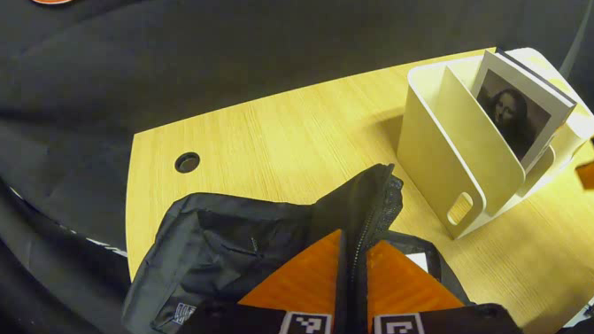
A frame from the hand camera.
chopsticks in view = no
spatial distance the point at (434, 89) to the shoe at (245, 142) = not in the image
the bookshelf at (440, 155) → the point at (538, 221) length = 29 centimetres
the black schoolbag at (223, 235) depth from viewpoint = 40 centimetres
